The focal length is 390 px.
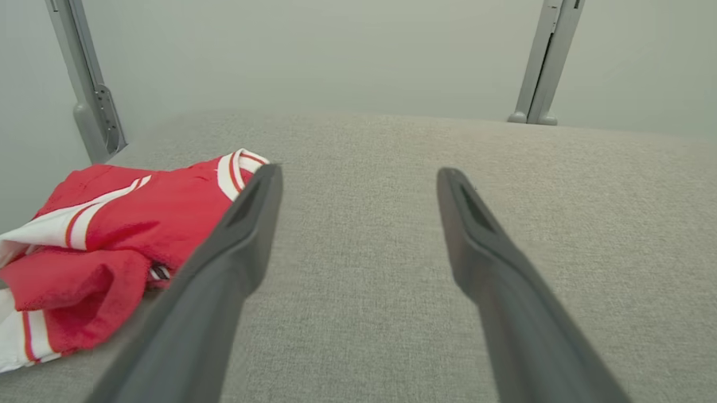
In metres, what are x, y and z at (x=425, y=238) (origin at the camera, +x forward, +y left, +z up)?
(0.317, -0.053, -0.029)

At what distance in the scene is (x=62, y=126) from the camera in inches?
29.23

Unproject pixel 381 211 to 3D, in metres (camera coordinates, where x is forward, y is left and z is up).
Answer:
(0.342, -0.020, -0.008)

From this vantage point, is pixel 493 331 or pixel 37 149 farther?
pixel 37 149

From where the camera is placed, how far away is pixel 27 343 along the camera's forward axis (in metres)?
0.222

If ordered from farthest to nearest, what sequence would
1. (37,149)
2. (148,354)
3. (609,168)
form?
(37,149)
(609,168)
(148,354)

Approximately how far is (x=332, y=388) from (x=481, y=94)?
76.6cm

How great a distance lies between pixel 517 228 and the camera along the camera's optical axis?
33.0 cm

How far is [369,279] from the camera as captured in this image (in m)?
0.286

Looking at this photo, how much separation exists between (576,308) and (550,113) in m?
0.706

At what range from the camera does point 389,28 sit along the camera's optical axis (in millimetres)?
779

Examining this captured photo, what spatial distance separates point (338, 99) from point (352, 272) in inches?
25.89

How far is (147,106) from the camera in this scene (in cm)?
91.9

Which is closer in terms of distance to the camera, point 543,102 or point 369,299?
point 369,299

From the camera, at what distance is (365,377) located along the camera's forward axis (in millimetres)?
236

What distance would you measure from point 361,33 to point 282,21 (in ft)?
0.559

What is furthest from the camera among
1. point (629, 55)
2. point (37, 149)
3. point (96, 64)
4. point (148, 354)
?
point (96, 64)

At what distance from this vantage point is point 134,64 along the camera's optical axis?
0.857 metres

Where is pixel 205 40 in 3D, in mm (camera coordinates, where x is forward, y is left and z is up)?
(815, 337, 354)

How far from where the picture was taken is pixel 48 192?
0.720 m

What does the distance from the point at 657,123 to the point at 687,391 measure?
828 mm

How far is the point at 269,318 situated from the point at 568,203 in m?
0.278

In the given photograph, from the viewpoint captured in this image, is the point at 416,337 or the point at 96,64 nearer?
the point at 416,337
